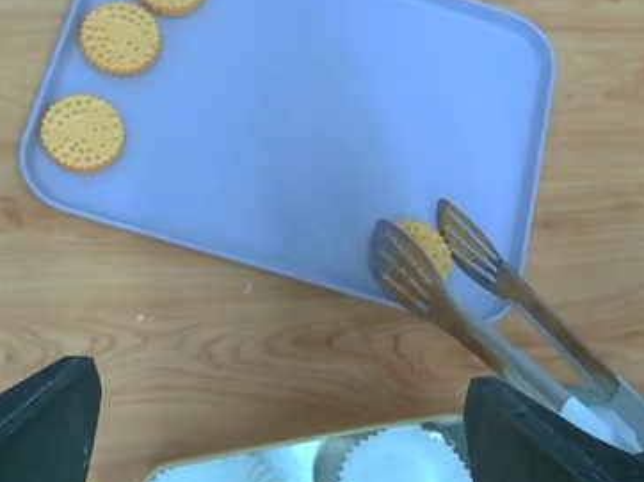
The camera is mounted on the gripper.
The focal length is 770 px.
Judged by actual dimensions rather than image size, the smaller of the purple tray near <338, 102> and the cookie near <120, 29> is the cookie.
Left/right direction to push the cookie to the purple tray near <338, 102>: right.
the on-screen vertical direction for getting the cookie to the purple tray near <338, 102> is down
